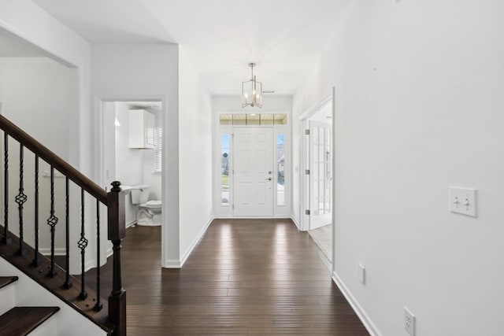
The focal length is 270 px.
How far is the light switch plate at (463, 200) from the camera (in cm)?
116.8
